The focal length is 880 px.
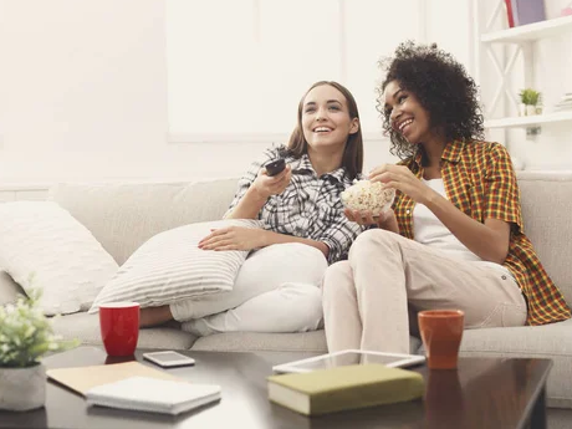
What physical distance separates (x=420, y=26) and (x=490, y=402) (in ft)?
10.3

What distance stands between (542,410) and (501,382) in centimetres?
25

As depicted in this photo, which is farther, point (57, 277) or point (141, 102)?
point (141, 102)

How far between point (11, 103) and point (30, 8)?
400 millimetres

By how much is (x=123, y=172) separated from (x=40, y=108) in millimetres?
426

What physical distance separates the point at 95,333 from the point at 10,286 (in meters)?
0.45

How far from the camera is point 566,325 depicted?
2197mm

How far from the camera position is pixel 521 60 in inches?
160

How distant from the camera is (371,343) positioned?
184cm

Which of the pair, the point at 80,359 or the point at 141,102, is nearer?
the point at 80,359

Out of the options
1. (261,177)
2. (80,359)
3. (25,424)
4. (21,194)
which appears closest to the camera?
(25,424)

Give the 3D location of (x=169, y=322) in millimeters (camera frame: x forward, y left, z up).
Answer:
(2390, 317, -295)

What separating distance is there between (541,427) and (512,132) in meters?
2.67

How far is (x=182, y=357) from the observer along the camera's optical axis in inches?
65.2

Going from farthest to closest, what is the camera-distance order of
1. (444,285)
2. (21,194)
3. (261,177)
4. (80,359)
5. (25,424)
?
(21,194), (261,177), (444,285), (80,359), (25,424)

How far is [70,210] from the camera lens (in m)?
2.79

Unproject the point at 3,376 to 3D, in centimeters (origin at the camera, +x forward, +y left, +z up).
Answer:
(128, 41, -24)

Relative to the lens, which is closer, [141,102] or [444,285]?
[444,285]

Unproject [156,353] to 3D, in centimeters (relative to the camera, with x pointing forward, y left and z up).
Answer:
(170, 25, -27)

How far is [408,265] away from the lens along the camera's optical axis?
83.0 inches

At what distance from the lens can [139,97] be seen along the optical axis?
3702 mm

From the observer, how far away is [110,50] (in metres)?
3.66

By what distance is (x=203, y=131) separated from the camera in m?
3.98
